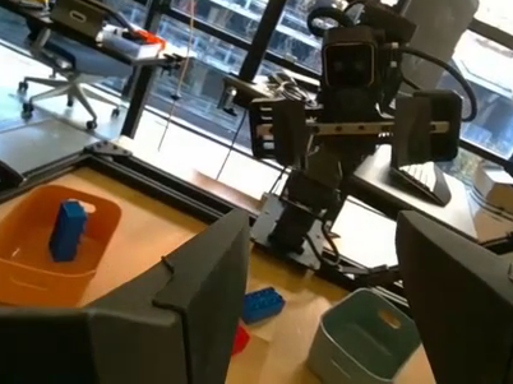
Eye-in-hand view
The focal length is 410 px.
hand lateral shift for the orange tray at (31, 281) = Left 25.2 centimetres.
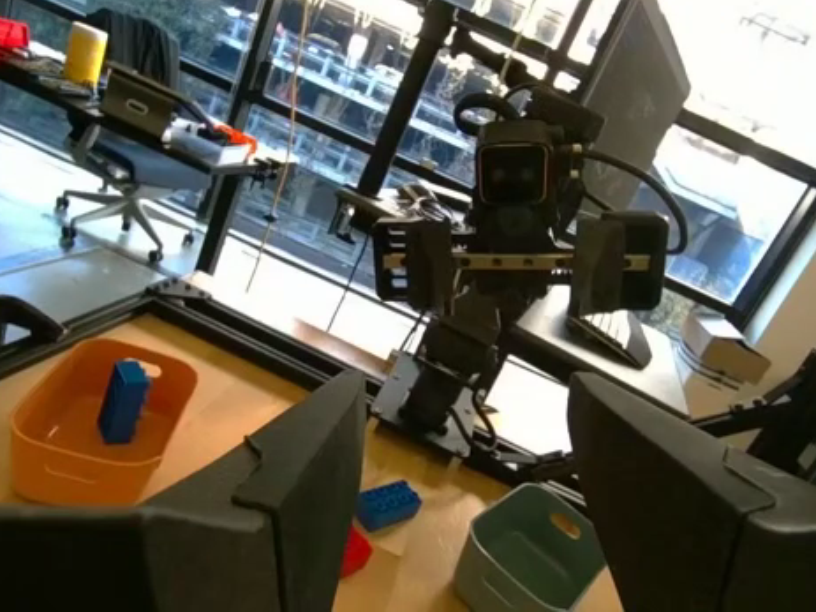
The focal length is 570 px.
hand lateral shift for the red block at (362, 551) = Left 5.6 centimetres.
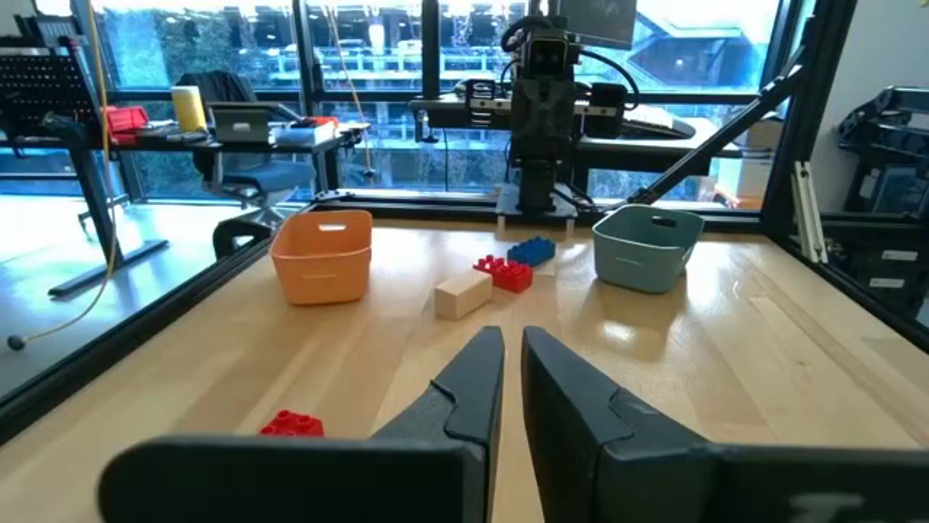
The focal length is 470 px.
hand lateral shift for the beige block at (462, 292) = Left 1.8 centimetres.
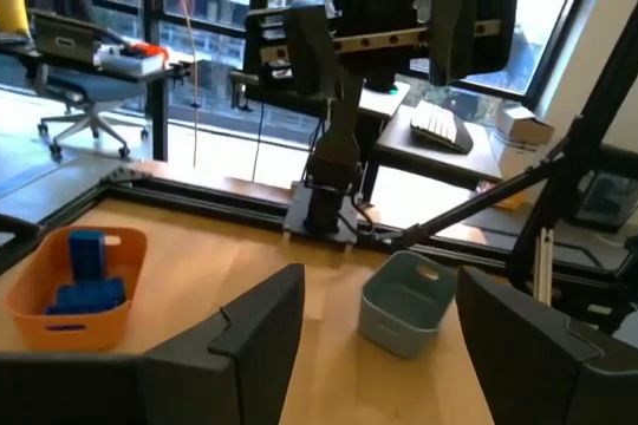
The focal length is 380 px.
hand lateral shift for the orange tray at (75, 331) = Left 27.3 centimetres.
